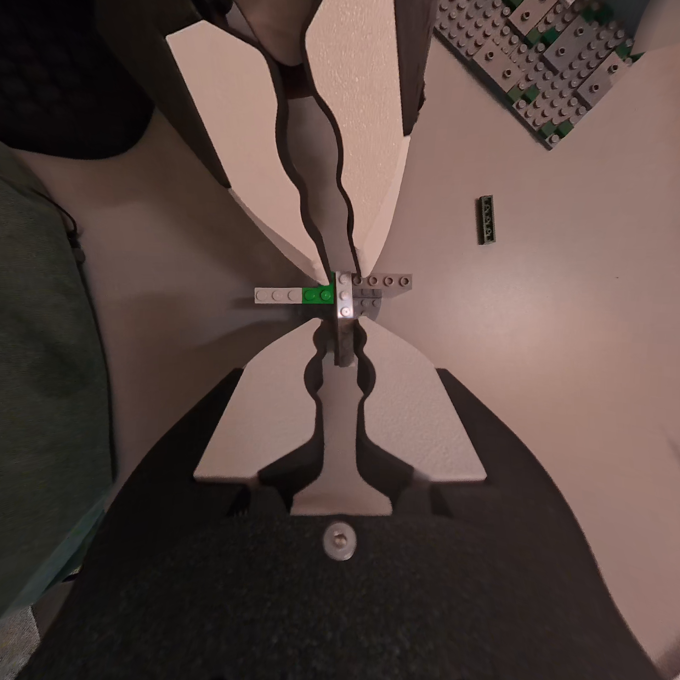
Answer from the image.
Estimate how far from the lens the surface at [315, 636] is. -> That's 4.0 cm.
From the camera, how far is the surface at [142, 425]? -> Roughly 21.8 cm.
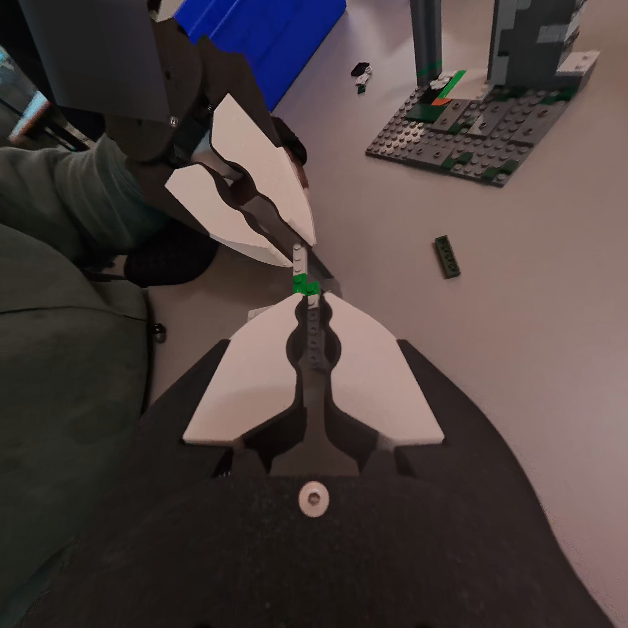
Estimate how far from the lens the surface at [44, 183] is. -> That's 30.1 cm.
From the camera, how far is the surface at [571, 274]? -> Roughly 15.0 cm.
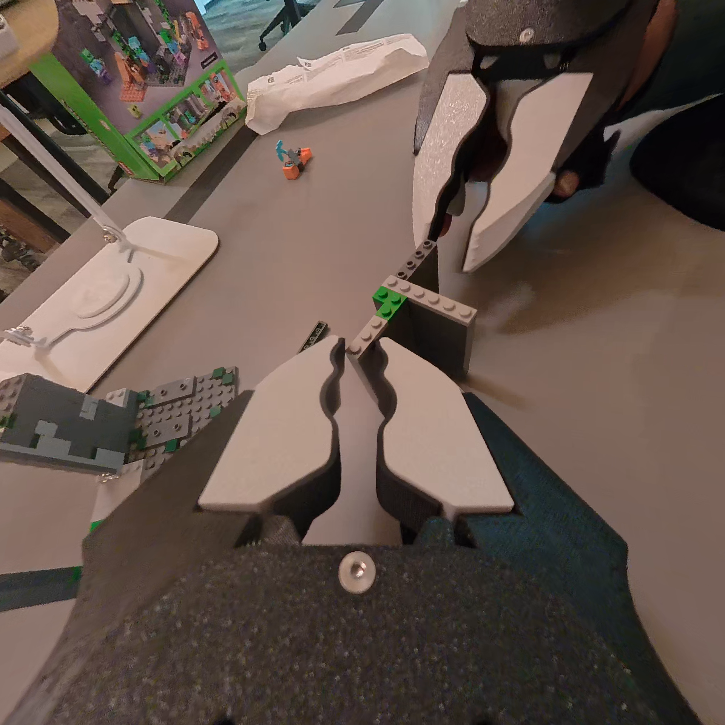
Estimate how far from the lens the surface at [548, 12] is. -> That's 13.6 cm.
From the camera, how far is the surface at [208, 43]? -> Roughly 40.9 cm.
